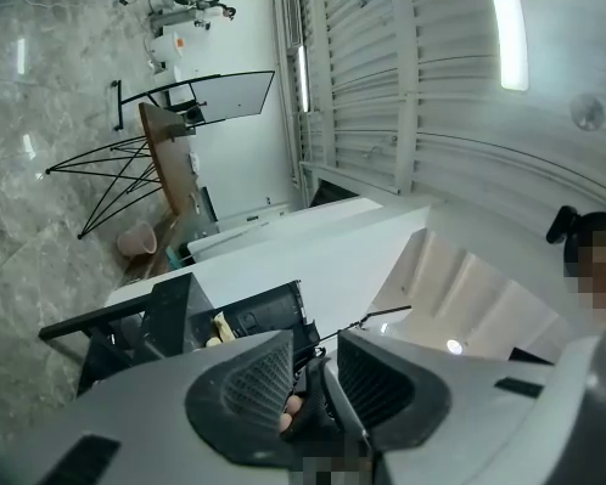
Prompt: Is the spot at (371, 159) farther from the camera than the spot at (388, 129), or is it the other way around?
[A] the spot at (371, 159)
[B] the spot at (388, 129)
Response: [A] the spot at (371, 159)

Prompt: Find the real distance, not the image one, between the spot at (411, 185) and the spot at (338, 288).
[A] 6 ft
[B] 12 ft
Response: [A] 6 ft

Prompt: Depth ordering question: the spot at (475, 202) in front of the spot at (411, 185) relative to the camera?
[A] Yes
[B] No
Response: [A] Yes

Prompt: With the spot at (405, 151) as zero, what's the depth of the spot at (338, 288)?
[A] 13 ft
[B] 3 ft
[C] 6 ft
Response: [B] 3 ft

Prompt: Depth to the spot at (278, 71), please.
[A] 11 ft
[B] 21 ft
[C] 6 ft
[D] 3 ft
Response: [A] 11 ft

